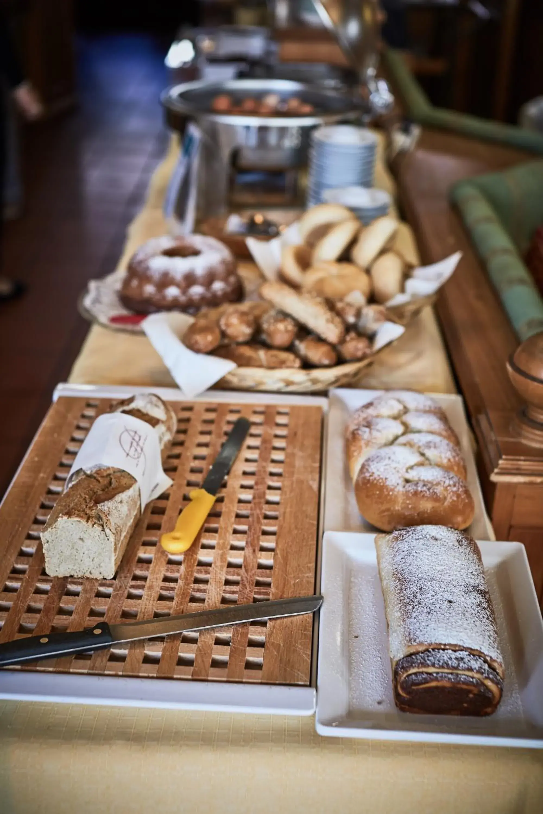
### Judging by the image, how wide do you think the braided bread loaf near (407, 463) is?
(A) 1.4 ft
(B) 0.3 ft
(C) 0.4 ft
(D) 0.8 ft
C

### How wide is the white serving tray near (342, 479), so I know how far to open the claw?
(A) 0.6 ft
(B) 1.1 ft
A

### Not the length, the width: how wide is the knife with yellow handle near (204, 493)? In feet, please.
0.1 ft

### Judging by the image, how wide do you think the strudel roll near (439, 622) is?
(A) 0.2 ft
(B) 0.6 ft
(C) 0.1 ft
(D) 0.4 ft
D

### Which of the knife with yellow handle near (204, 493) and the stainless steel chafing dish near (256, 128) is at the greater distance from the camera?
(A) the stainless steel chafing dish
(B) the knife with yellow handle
A

